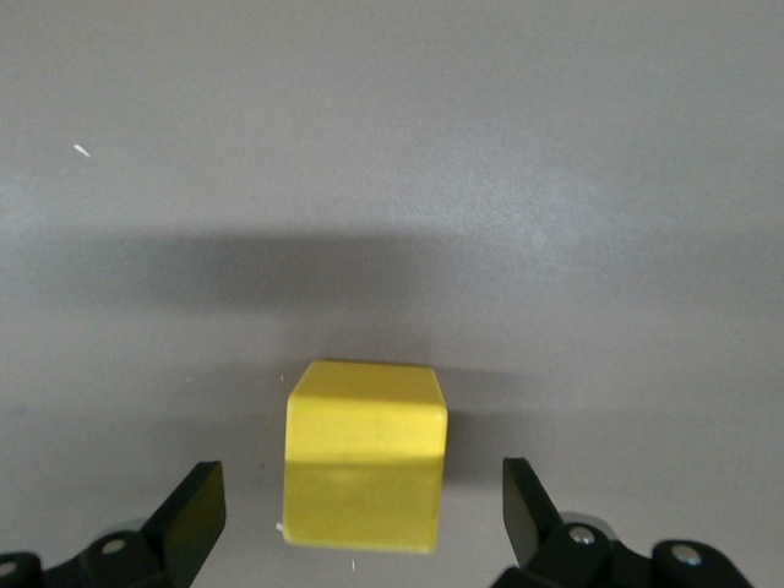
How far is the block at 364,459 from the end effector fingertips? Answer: 0.018 meters
